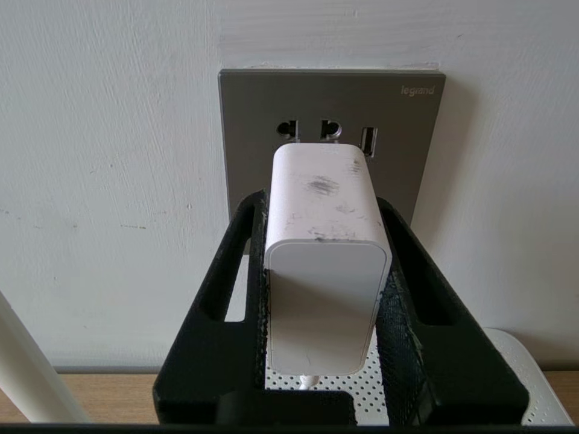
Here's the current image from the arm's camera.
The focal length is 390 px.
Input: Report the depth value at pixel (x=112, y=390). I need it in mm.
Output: 238
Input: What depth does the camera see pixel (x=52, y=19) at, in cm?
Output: 13.6
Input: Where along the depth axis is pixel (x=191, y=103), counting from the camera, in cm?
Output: 15.5
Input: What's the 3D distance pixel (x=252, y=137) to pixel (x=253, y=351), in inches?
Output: 4.1
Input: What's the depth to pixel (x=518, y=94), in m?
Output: 0.157
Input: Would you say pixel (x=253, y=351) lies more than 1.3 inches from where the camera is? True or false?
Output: True.
